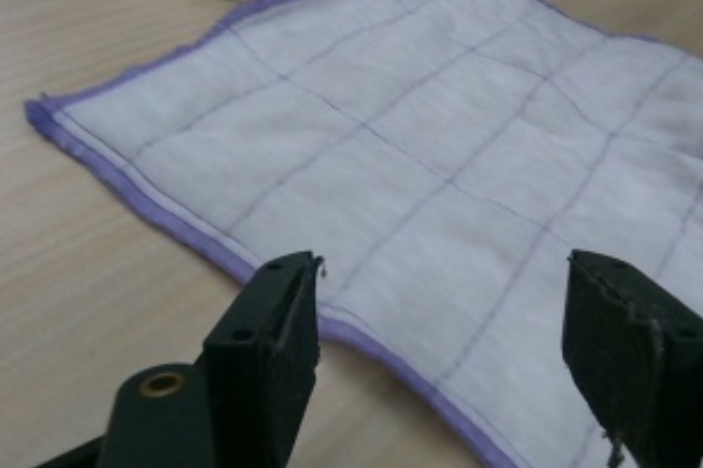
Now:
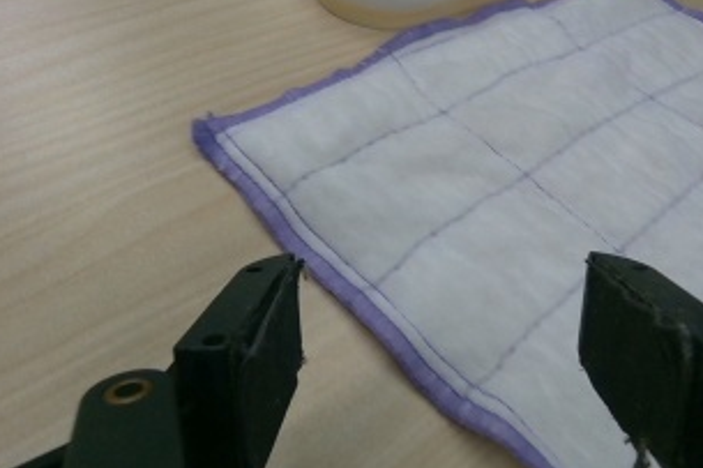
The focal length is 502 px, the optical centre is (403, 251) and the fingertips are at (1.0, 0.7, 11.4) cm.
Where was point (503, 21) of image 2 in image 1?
out of view
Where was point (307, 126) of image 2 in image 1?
[148, 99]
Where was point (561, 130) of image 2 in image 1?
[393, 84]
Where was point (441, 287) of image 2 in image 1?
[289, 226]
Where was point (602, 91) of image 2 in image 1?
[429, 47]
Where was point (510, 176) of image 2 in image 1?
[349, 127]
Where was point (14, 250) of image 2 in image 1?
out of view
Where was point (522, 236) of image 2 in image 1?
[361, 176]
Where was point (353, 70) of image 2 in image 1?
[193, 45]
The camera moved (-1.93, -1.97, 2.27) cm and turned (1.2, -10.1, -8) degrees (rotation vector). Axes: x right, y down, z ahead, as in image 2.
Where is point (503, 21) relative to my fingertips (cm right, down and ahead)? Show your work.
Same point in image 1: out of view, so can't triangulate
Depth by eye ≈ 25.3 cm
Right of the camera = (x − centre x) × depth / focal length = (503 − 403) × 25.3 / 502 = 5.0 cm
Down from the camera = (y − centre y) × depth / focal length = (21 − 251) × 25.3 / 502 = -11.6 cm
Offset = (right, down, depth) − fingertips = (5.0, -11.6, 25.3) − (1.0, 0.7, 11.4) = (4.0, -12.3, 13.9) cm
Would the fingertips close on that exact spot? no
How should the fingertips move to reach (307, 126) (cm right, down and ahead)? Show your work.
Same point in image 1: (148, 99)
Lens distortion: small
With the camera's turn undone = (148, 99) rotated by (-1.2, 10.1, 8) degrees = (273, 94)
Shift in x = 273 − 307 = -34 px
Pixels from centre = 273 − 403 = -130 px
Depth = (focal length × move right − pixels from centre × move ahead) / shift = (502 × (-1.93) − (-130) × 2.27) / (-34) = (-968.86 − (-295.1)) / (-34) = -673.76 / (-34) = 19.8 cm
Right of the camera = (x − centre x) × depth / focal length = (307 − 403) × 19.8 / 502 = -3.8 cm
Down from the camera = (y − centre y) × depth / focal length = (126 − 251) × 19.8 / 502 = -4.9 cm
Offset = (right, down, depth) − fingertips = (-3.8, -4.9, 19.8) − (1.0, 0.7, 11.4) = (-4.8, -5.6, 8.4) cm
Would the fingertips close on that exact spot? no
